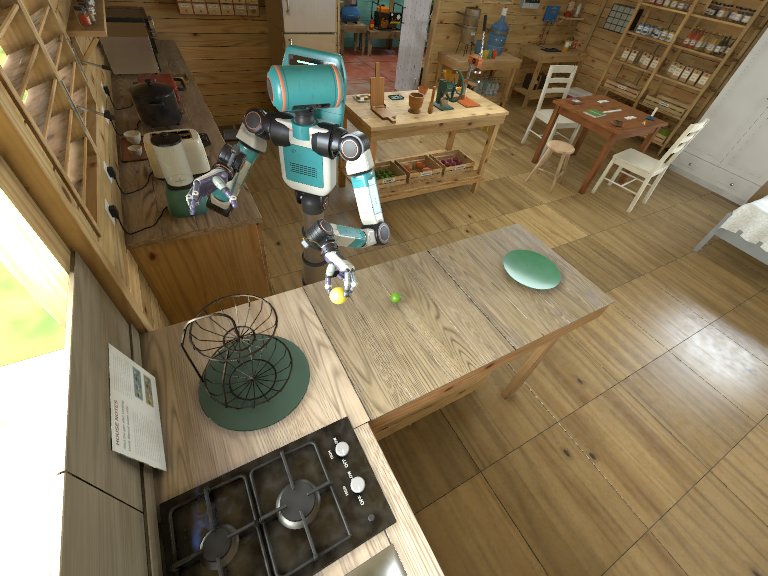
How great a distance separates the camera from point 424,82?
5.194 m

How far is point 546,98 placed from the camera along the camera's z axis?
6412 mm

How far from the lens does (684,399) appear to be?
2270mm

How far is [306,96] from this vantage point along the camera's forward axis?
1140 millimetres

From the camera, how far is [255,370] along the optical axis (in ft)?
3.688

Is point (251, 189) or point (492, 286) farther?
point (251, 189)

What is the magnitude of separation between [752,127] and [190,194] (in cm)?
579.5

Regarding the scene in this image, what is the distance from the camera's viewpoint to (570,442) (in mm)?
1994

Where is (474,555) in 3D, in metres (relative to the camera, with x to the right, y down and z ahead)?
(0.413, 1.220, 1.585)

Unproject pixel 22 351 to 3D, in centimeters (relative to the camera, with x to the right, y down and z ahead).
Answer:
(-243.4, 42.7, 233.9)

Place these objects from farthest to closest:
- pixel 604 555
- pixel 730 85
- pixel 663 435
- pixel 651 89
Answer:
1. pixel 651 89
2. pixel 730 85
3. pixel 663 435
4. pixel 604 555

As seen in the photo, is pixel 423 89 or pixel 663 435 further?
pixel 423 89

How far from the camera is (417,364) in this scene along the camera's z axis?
1.207 meters

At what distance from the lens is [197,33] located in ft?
11.772

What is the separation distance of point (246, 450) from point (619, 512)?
190.5 centimetres

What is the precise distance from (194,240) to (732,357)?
3.649 m

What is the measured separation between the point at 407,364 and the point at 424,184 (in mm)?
2546

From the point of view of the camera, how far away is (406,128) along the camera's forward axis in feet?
9.152

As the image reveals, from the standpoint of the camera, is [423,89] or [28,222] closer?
[28,222]

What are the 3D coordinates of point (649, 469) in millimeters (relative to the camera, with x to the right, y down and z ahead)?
(1478, 1011, 1935)

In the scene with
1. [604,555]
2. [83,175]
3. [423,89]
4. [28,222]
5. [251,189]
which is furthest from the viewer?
[251,189]

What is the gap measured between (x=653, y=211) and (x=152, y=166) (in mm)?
4753

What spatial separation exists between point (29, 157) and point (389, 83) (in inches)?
249.31
